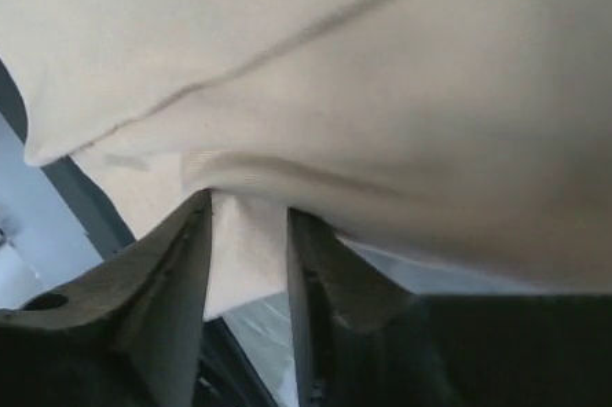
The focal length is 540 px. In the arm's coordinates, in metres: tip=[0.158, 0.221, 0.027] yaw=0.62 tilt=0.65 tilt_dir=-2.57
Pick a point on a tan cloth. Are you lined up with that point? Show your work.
Tan cloth: at (407, 26)
Spot straight below the gripper: (252, 199)
Error right in the image ≈ 0.028 m
Error up in the image ≈ 0.065 m
Image right, in the arm's axes = (cos(yaw), sin(yaw)) = (cos(0.62), sin(0.62)) = (0.814, 0.581)
Image up, in the arm's axes = (-sin(yaw), cos(yaw)) = (-0.581, 0.814)
Move = error right × image right + error up × image up = 0.028 × (0.814, 0.581) + 0.065 × (-0.581, 0.814) = (-0.015, 0.069) m
Target = tip + move = (0.158, 0.221) + (-0.015, 0.069) = (0.143, 0.290) m
Distance to move = √((-0.015)² + 0.069²) = 0.071 m
Lined up (within 0.02 m)? 0.071 ≥ 0.02, so no
